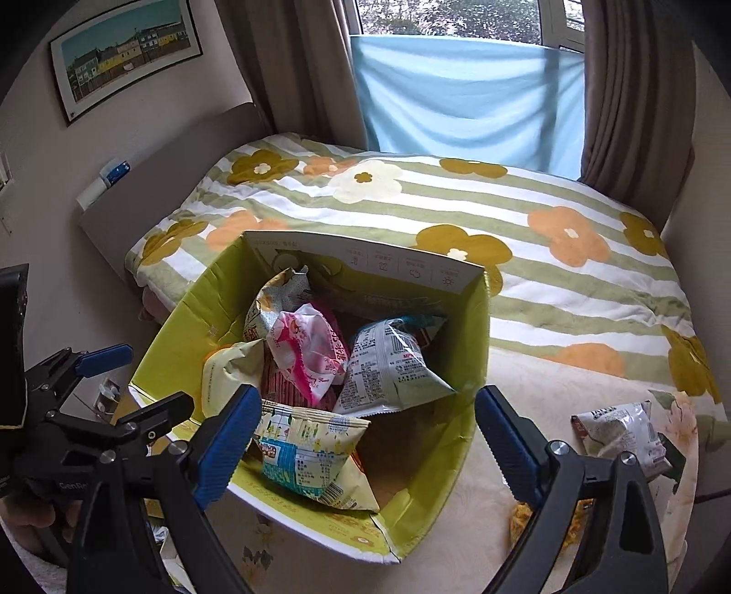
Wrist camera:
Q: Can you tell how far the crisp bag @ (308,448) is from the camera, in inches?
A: About 6.8 in
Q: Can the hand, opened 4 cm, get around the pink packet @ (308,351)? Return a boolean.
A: False
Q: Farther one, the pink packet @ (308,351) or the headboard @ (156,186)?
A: The headboard
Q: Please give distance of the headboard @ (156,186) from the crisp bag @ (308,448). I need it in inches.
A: About 44.3 in
